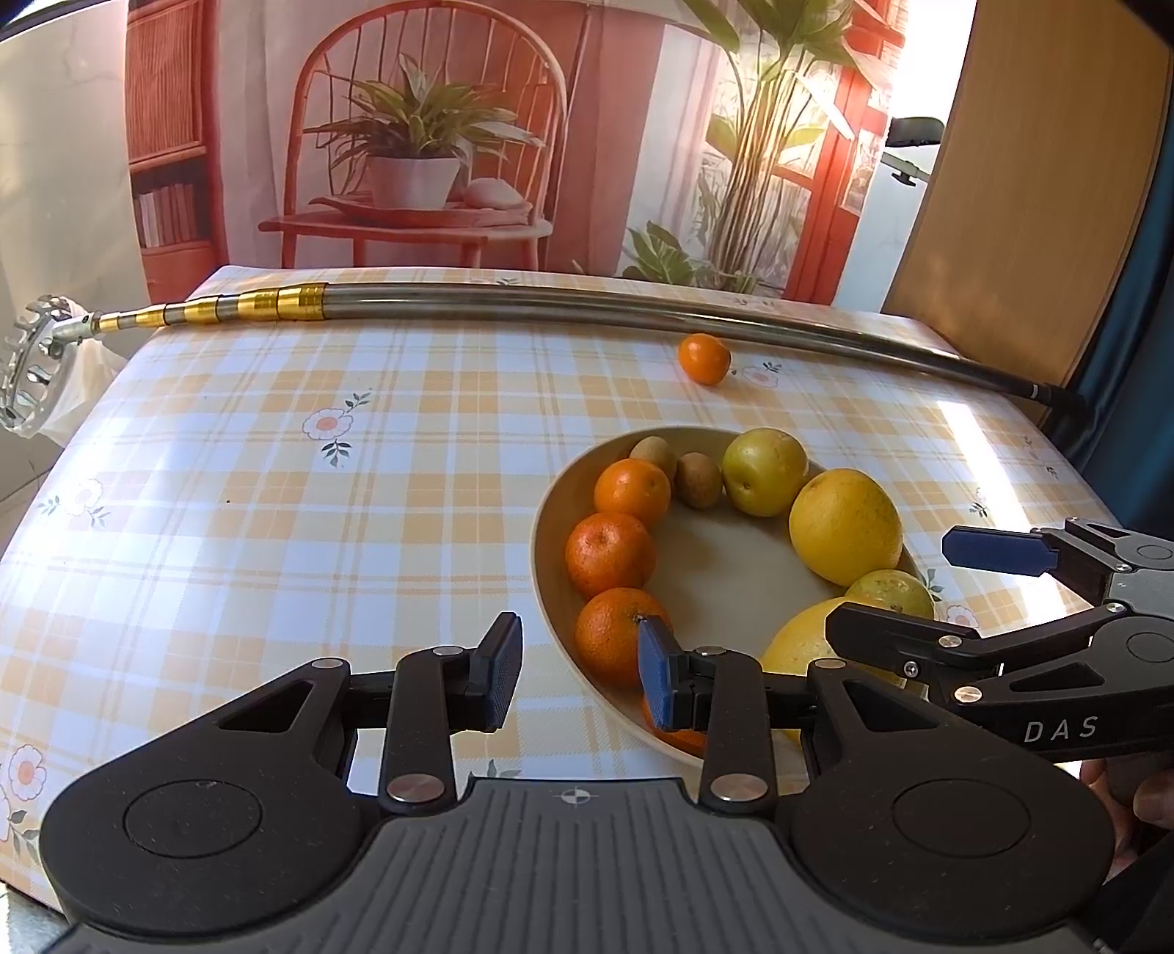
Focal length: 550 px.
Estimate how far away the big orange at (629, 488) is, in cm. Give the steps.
Actual size ≈ 3.4 cm
Edge pixels: (599, 478), (669, 501)
Apparent size = √((669 - 599)² + (501 - 478)²) = 74 px
Distance = focal length · actual size / apparent size = 550 · 3.4 / 74 = 25.3 cm
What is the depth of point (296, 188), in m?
0.663
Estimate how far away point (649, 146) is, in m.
0.679
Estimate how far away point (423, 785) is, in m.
0.061
